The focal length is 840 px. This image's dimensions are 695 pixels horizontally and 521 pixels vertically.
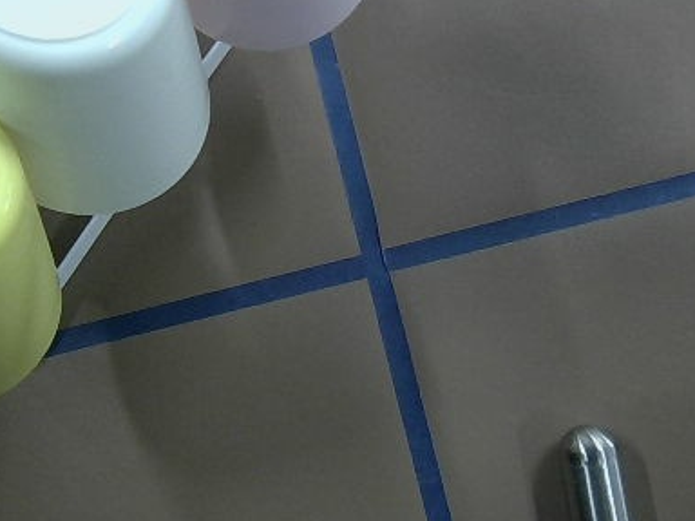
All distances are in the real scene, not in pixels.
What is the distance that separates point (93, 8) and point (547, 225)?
0.678 ft

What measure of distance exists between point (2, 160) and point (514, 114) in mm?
207

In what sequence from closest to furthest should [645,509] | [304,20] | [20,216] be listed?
[20,216], [304,20], [645,509]

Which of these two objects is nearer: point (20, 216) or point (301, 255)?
point (20, 216)

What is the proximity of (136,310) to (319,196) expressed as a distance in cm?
8.9

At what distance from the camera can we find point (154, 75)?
0.715ft

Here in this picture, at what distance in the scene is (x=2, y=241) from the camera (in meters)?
0.209

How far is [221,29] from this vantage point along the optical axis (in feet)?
0.849

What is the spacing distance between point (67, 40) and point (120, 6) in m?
0.015

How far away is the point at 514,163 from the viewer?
1.136 feet

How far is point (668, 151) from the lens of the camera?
13.56 inches

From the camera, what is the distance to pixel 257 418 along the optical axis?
0.346m

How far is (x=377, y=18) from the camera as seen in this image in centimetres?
35.1

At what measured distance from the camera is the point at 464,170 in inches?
13.66

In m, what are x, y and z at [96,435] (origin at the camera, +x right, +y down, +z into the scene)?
(-0.103, 0.072, 0.348)

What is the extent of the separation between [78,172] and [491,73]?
0.595 ft

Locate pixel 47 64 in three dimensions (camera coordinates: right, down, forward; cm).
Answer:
(-7.0, -4.6, 20.1)

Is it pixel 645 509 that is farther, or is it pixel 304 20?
pixel 645 509

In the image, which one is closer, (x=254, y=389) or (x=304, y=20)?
(x=304, y=20)

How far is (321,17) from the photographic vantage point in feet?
0.849

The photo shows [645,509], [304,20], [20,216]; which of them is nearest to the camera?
[20,216]

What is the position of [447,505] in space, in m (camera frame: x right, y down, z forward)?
(0.041, 0.101, 0.341)

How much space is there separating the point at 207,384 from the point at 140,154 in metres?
0.134
